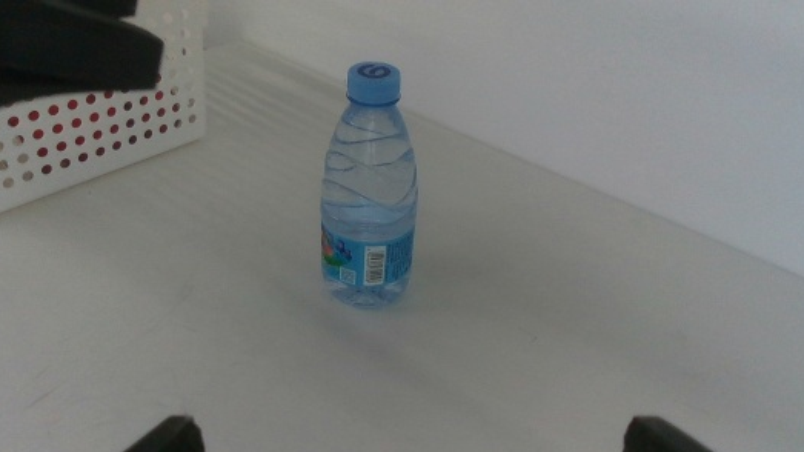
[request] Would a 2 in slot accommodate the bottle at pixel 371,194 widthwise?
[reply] No.
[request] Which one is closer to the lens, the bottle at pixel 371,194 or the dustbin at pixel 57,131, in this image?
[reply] The bottle.
